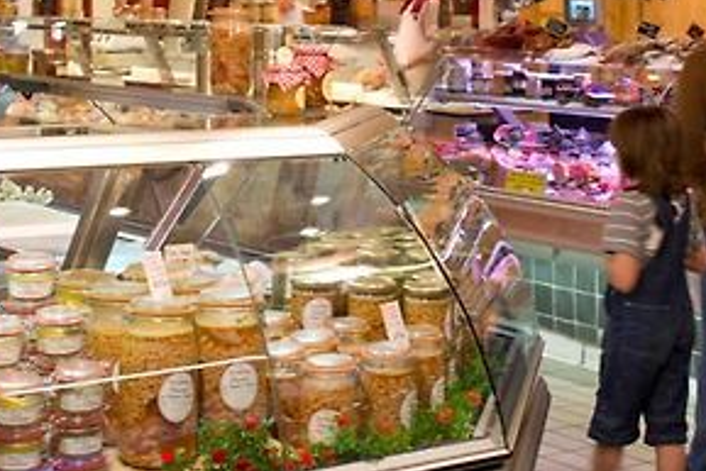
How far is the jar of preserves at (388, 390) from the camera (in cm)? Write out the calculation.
Edge pixels: (383, 341), (393, 439)
Physical size ≈ 23.5 cm
Size in the image = √((393 − 383)² + (439 − 341)²) = 99 px
Focal length ≈ 1540 px
Distance = focal length × physical size / size in the image = 1540 × 23.5 / 99 = 365.6 cm
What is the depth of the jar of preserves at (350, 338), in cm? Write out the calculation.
Edge pixels: (352, 316), (352, 355)
Physical size ≈ 9.9 cm
Size in the image = 355 − 316 = 39 px
Distance = focal length × physical size / size in the image = 1540 × 9.9 / 39 = 390.9 cm
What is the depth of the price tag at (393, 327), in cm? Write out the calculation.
Edge pixels: (386, 302), (402, 349)
Physical size ≈ 12.6 cm
Size in the image = √((402 − 386)² + (349 − 302)²) = 50 px
Distance = focal length × physical size / size in the image = 1540 × 12.6 / 50 = 388.1 cm
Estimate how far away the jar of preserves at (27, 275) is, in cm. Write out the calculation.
Edge pixels: (4, 277), (57, 277)
Physical size ≈ 12.3 cm
Size in the image = 57 − 4 = 53 px
Distance = focal length × physical size / size in the image = 1540 × 12.3 / 53 = 357.4 cm
